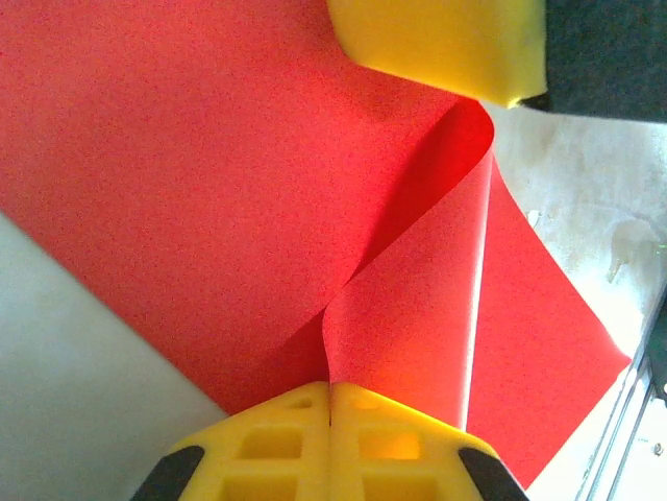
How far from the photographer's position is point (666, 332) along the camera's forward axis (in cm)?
26.3

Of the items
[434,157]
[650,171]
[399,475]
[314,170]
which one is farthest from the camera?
[650,171]

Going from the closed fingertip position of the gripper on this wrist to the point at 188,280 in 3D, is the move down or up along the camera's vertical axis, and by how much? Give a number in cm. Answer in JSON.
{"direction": "up", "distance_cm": 2.9}

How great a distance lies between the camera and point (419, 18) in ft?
0.204

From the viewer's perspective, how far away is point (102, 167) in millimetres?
65

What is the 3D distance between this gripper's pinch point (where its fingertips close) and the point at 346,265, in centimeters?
3.2

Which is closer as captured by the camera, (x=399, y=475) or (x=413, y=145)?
(x=399, y=475)

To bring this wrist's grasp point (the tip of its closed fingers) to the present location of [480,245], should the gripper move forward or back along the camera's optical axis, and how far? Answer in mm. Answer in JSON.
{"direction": "forward", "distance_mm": 26}

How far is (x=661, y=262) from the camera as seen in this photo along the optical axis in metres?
0.265

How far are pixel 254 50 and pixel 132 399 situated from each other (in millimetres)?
68

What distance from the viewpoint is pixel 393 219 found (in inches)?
4.10

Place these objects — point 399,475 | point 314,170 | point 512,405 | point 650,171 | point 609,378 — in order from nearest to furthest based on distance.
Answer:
point 399,475
point 314,170
point 512,405
point 609,378
point 650,171

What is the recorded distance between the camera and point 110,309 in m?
0.067

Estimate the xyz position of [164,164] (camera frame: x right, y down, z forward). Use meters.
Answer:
(-0.028, -0.015, 0.071)

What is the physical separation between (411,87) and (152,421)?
0.314 ft

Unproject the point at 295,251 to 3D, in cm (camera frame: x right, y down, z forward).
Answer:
(-0.7, -0.1, 8.7)

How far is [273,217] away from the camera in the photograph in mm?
84

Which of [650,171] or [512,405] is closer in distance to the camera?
[512,405]

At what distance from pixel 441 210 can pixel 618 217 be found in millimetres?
157

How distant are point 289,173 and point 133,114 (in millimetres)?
31

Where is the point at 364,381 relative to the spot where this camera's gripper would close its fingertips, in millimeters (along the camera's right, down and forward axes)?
(8, -3, 6)

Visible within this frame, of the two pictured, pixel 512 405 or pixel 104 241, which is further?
pixel 512 405

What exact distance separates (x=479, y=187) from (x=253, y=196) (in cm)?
7.0

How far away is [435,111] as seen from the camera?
11.1cm

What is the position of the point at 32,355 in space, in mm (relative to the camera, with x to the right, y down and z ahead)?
(-44, 15, 61)

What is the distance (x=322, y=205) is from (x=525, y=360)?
0.332 feet

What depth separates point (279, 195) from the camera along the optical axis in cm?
8.5
